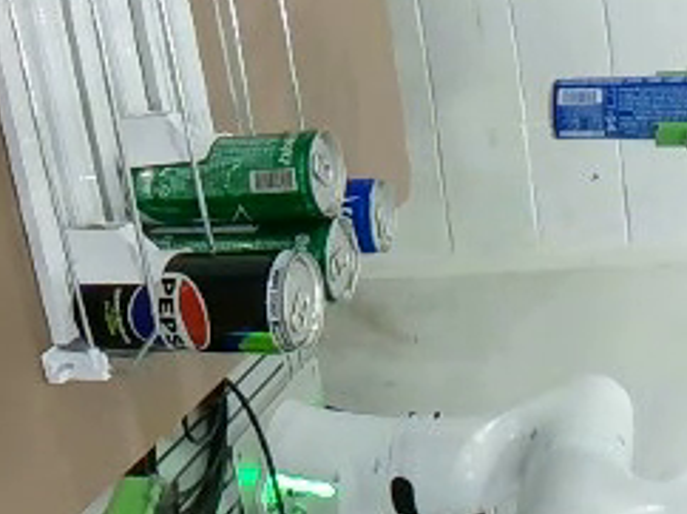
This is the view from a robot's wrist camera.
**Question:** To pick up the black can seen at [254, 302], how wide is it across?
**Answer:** 51 millimeters

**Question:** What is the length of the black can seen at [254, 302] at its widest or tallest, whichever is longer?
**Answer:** 137 millimeters

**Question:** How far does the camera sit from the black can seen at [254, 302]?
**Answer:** 524 millimeters

